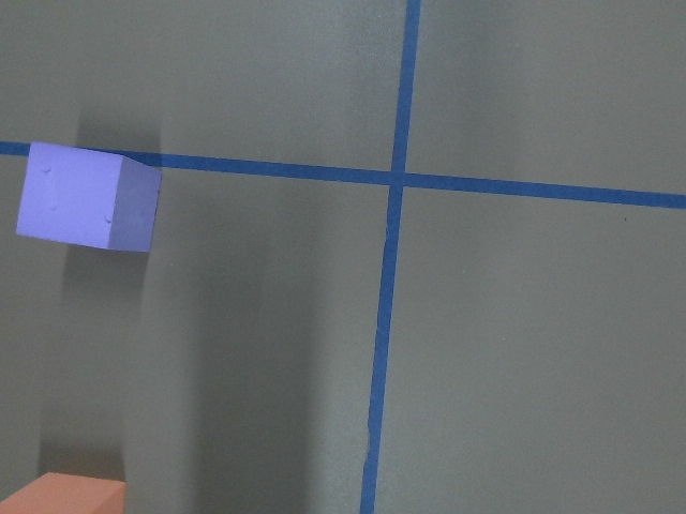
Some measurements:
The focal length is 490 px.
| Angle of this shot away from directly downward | 3° |
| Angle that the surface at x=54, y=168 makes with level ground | 1° |
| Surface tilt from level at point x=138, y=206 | 90° |
